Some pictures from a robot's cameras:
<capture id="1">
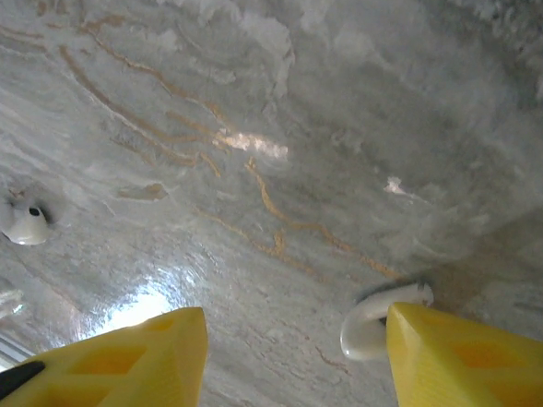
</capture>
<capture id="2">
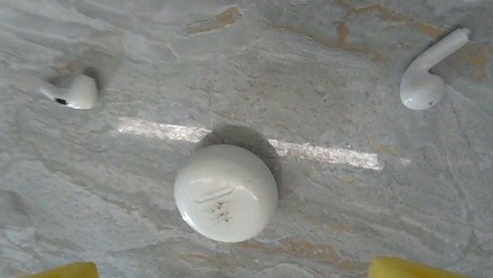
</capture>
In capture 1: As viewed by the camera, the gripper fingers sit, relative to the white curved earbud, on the right.
